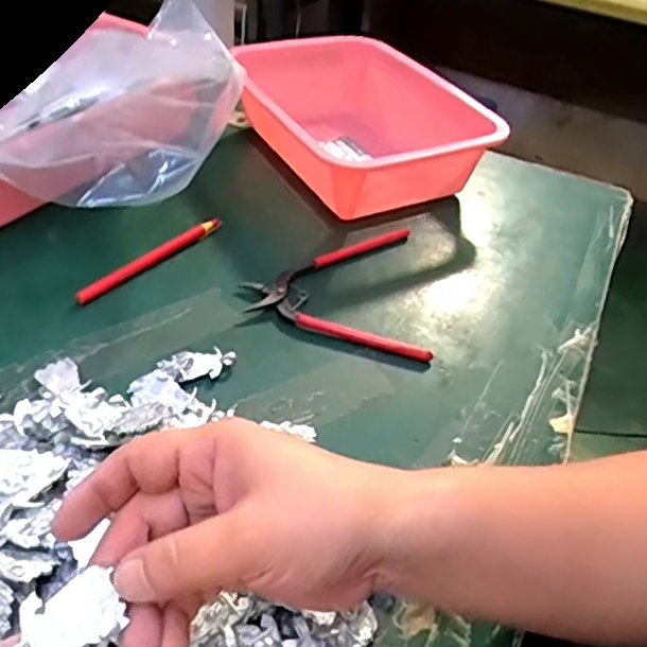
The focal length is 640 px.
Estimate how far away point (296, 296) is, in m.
0.492
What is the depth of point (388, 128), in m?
0.602
